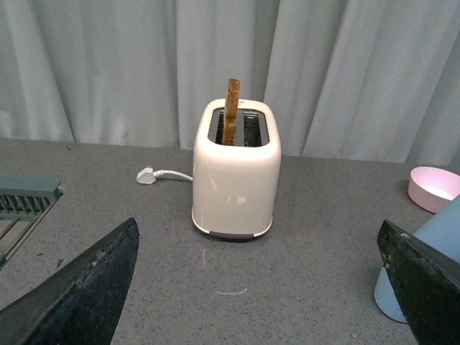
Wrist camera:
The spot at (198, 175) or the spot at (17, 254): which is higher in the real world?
The spot at (198, 175).
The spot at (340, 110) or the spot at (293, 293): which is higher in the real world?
The spot at (340, 110).
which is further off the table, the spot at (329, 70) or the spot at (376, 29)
The spot at (376, 29).
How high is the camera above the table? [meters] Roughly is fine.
0.35 m.
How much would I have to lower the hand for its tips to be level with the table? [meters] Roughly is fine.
0.28 m.
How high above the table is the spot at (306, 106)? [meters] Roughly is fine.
0.13 m.
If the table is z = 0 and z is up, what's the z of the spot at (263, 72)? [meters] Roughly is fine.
0.19 m.
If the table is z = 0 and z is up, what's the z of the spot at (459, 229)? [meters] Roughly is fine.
0.16 m.
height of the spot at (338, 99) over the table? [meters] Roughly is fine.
0.15 m.
